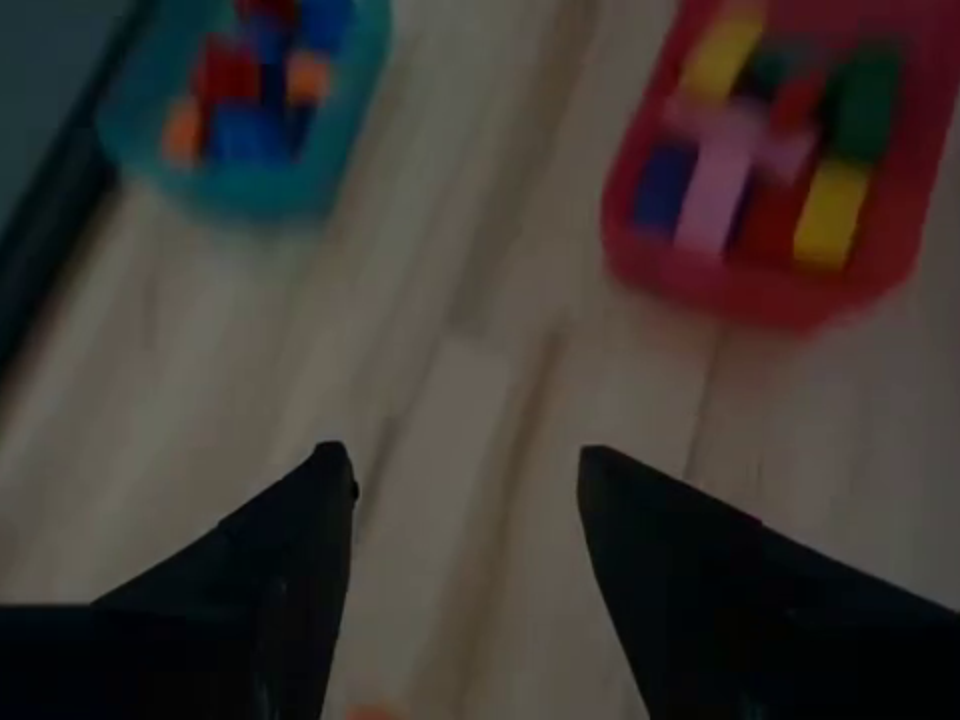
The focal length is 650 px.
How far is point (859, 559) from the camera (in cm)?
28.3
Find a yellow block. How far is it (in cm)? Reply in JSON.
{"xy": [839, 189], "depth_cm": 32.2}
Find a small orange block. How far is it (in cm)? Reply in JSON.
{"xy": [311, 67], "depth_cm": 38.8}
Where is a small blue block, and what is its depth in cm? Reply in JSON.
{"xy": [247, 133], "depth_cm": 37.6}
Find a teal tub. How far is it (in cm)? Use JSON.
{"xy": [243, 191], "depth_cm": 34.9}
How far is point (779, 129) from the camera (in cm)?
32.3
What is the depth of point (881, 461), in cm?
29.4
